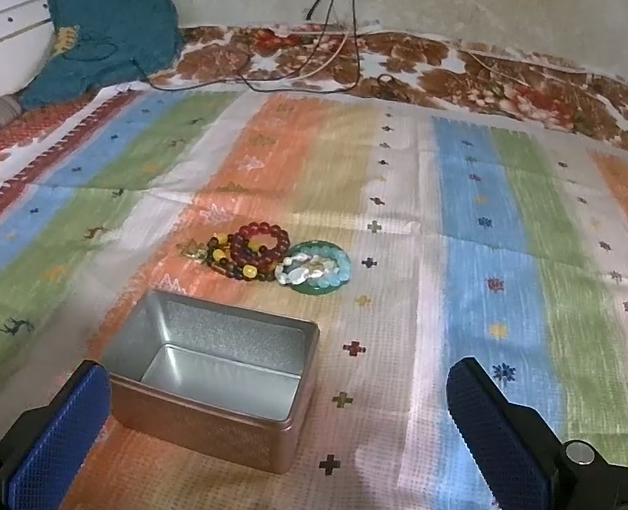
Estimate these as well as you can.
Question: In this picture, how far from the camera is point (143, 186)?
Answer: 55.5 cm

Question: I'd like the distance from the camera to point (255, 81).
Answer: 86.6 cm

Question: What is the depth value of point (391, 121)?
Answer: 73.6 cm

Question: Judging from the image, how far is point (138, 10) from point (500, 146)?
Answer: 101.5 cm

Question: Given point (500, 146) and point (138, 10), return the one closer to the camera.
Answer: Point (500, 146)

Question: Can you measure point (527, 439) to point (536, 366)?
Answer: 33.0 cm

